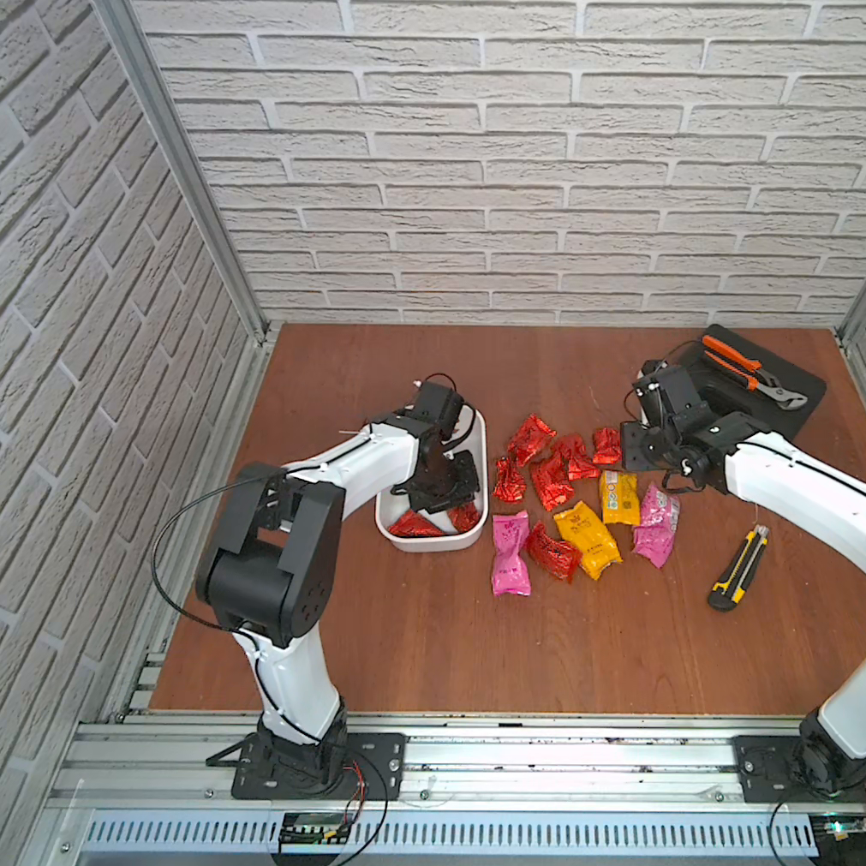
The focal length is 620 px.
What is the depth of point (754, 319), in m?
1.262
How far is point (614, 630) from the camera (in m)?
0.869
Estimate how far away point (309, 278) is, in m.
1.185
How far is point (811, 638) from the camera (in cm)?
86.1
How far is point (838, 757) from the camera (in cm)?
65.2
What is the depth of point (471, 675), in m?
0.828
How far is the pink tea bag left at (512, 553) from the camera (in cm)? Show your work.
Physical size ≈ 11.5 cm
Edge pixels: (512, 512), (512, 594)
Size in pixels = 594 - 512 = 82 px
Depth = focal length * physical size / size in pixels = 620 * 11.5 / 82 = 87.0 cm
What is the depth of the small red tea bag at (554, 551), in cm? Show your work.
Physical size ≈ 9.2 cm
Edge pixels: (531, 528), (577, 574)
Size in pixels = sqrt((577 - 531)^2 + (574 - 528)^2) = 65 px
Depth = focal length * physical size / size in pixels = 620 * 9.2 / 65 = 87.8 cm
